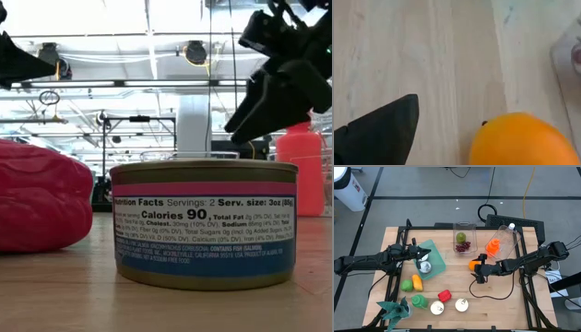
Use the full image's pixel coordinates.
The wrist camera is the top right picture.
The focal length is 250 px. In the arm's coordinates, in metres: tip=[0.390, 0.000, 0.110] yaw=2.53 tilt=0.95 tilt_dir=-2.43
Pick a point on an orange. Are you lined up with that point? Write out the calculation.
Orange: at (524, 158)
Going straight down, the gripper lands at: (454, 154)
Offset right in the picture ≈ 0.032 m
Offset up in the picture ≈ -0.012 m
Picture right, in the arm's axes = (cos(yaw), sin(yaw)) = (cos(2.53), sin(2.53)) = (-0.819, 0.574)
Picture up, in the arm's axes = (-sin(yaw), cos(yaw)) = (-0.574, -0.819)
Move = offset right × picture right + offset up × picture up = 0.032 × (-0.819, 0.574) + (-0.012) × (-0.574, -0.819) = (-0.019, 0.028) m
New position = tip + move = (0.390, 0.000) + (-0.019, 0.028) = (0.371, 0.028) m
Distance to move = √((-0.019)² + 0.028²) = 0.034 m
Lined up (within 0.02 m)? 0.034 ≥ 0.02, so no
